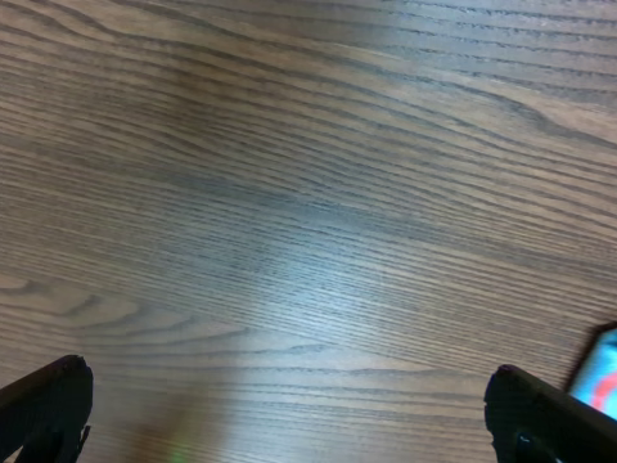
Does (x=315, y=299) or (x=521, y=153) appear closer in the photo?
(x=521, y=153)

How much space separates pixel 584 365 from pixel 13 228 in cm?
34.0

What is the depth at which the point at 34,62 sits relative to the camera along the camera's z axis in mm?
186

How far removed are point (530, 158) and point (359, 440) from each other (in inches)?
8.47

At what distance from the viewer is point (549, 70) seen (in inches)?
7.02

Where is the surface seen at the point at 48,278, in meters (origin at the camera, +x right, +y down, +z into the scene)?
(-0.157, 0.028, 0.243)

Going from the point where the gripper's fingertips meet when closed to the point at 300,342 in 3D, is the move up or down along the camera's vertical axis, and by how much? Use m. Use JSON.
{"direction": "down", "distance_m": 0.034}

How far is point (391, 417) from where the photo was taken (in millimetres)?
280

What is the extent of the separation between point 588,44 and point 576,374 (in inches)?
7.36

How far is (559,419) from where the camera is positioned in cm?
7.3

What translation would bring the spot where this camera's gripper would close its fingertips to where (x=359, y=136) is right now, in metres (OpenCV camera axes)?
(0.028, -0.078, 0.100)

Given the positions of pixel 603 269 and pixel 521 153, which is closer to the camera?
pixel 521 153

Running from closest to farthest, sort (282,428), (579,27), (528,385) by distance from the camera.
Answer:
(528,385), (579,27), (282,428)

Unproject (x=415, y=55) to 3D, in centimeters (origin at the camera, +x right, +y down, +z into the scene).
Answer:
(4.5, -7.4, 17.8)

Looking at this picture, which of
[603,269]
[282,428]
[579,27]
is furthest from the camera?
[282,428]

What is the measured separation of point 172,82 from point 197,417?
225mm

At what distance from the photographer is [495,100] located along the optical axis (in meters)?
0.185

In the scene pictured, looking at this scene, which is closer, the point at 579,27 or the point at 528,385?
the point at 528,385

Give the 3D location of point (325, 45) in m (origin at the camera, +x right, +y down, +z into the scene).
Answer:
(0.007, -0.079, 0.178)

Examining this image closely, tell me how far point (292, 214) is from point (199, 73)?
0.080m

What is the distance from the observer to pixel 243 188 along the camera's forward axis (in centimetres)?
21.0

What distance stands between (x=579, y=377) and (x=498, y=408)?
0.207 meters

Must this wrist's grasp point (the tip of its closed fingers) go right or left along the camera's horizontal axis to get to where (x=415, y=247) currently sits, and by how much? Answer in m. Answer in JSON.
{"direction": "right", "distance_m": 0.061}

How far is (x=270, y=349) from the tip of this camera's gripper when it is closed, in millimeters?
169

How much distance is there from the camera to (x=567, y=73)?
0.586 feet

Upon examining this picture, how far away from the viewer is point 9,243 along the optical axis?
0.233 m

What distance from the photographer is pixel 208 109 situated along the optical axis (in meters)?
0.193
